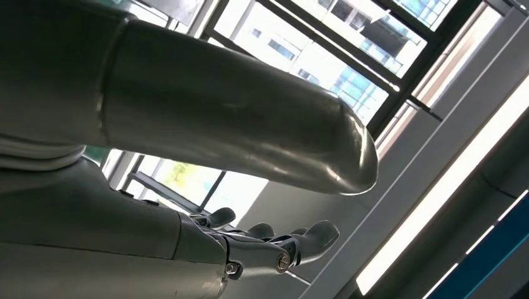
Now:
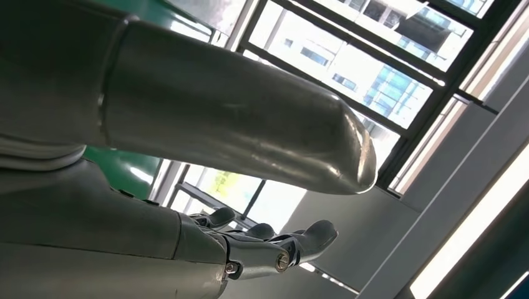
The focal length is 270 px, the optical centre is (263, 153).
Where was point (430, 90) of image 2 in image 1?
[386, 94]
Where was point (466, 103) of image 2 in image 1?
[417, 109]
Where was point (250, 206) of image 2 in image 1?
[208, 197]
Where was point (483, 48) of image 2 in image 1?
[434, 58]
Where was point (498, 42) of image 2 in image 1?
[446, 54]
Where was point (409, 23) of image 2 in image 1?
[372, 28]
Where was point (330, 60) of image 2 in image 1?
[297, 55]
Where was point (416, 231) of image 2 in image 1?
[365, 226]
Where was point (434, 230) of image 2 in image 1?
[381, 225]
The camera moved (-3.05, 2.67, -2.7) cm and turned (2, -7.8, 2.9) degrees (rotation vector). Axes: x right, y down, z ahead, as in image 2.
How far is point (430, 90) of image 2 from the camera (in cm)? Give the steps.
Match in image 1: (386, 94)
Lens distortion: small
Corrected for the turn = (386, 94) rotated by (-2, 7.8, -2.9) degrees = (429, 92)
Parallax in y = 92 - 90 = 2 px, too small to triangulate
Depth by eye ≈ 299.9 cm
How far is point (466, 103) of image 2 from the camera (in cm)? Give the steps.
Match in image 1: (417, 109)
Lens distortion: small
Corrected for the turn = (417, 109) rotated by (-2, 7.8, -2.9) degrees = (467, 106)
Parallax in y = 106 - 103 = 3 px, too small to triangulate
Depth by eye ≈ 291.6 cm
